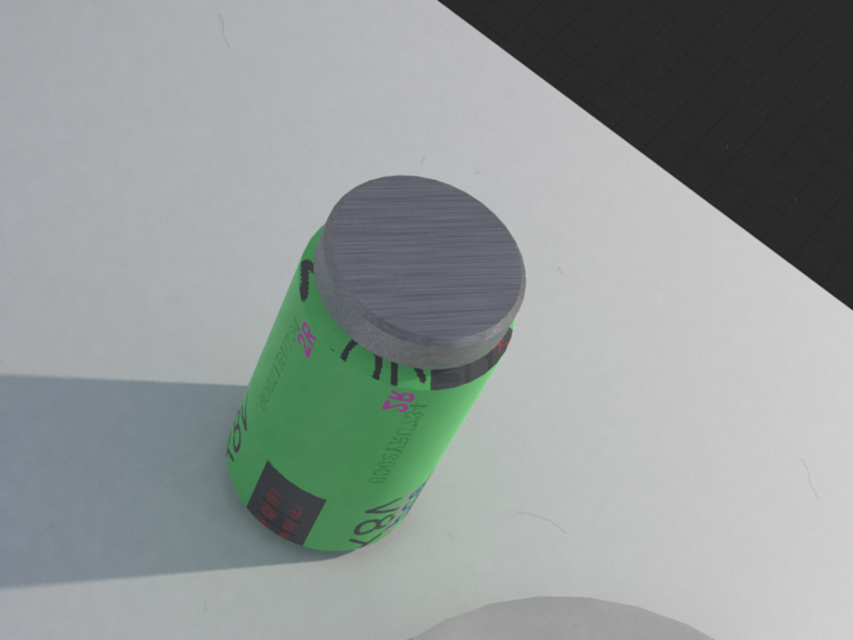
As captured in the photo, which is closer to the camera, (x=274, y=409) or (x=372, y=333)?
(x=372, y=333)

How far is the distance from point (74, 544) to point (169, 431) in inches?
2.12

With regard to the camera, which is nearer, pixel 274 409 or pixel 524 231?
pixel 274 409

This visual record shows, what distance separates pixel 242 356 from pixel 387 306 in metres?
0.141

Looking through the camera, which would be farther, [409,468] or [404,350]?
[409,468]

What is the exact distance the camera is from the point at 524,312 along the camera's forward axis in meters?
0.691

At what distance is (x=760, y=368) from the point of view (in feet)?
2.330

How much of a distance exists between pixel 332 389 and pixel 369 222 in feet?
0.162

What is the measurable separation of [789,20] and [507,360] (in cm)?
145.8

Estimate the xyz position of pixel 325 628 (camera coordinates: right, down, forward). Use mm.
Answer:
(-32, 99, 592)

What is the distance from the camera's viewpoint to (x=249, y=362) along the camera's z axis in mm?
641

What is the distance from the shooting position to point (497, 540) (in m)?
0.630

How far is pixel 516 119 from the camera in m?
0.747

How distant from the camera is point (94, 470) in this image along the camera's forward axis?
0.599m

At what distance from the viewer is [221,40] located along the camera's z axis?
0.723 meters

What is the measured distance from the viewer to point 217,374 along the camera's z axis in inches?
24.97

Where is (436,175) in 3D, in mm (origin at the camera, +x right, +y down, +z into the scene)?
(4, -56, 717)
